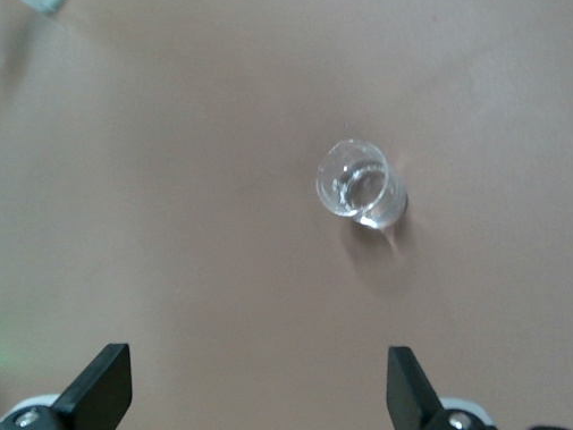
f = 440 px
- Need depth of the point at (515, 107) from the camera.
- ~29.4cm
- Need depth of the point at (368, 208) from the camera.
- ~29.7cm
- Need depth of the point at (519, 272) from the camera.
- ~27.4cm
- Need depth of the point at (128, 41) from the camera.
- ~50.1cm
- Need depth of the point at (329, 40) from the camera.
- ~37.4cm
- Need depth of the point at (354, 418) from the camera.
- ~30.3cm
